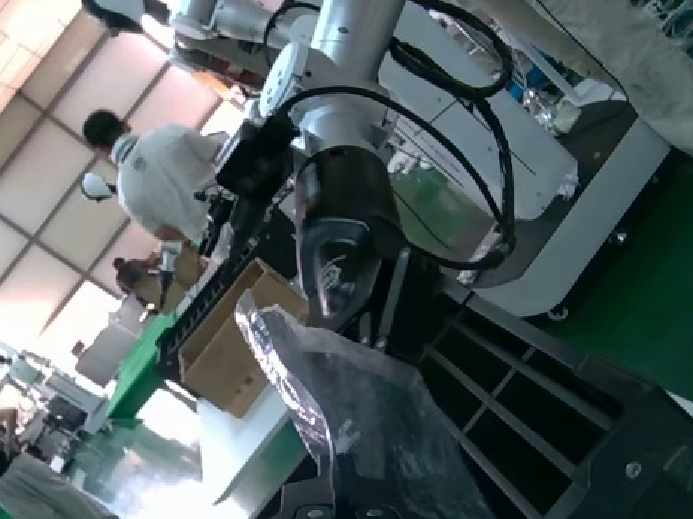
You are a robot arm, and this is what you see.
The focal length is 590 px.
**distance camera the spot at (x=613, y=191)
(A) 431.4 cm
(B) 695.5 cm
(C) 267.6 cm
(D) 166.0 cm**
(D)

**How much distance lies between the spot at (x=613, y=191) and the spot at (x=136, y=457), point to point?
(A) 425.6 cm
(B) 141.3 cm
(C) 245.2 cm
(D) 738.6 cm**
(A)

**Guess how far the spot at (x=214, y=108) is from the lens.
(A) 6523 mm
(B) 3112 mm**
(A)

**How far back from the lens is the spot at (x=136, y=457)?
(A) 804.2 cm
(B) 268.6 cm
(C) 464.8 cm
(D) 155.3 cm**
(C)

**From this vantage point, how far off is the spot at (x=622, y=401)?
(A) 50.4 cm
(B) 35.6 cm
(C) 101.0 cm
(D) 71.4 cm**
(B)

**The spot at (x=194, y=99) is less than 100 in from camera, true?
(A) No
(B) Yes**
(A)

